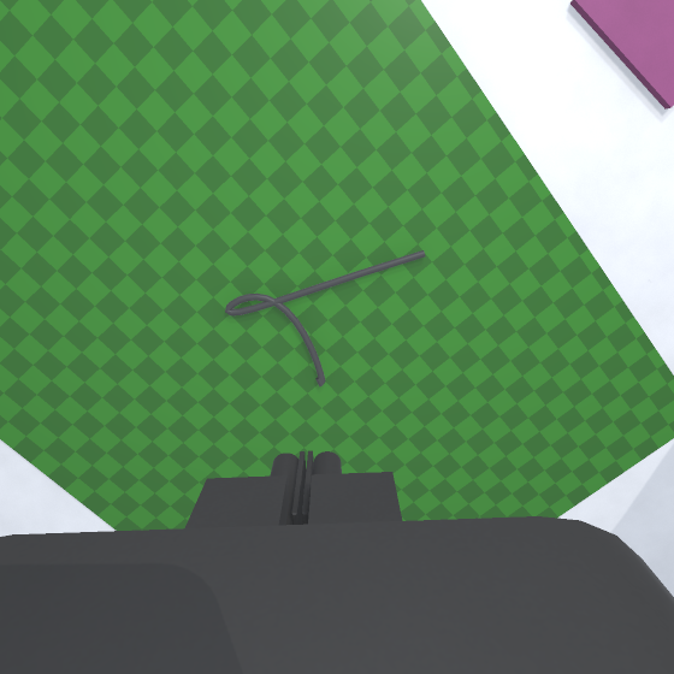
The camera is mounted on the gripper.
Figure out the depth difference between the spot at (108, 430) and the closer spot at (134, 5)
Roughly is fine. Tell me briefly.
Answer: Around 82 millimetres, I think.
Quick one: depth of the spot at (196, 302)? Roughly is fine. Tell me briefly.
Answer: Estimated at 335 millimetres.
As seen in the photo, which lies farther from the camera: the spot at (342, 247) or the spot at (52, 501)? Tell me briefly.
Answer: I'd go with the spot at (52, 501).
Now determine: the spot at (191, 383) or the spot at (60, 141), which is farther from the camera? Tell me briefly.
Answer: The spot at (191, 383), I'd say.
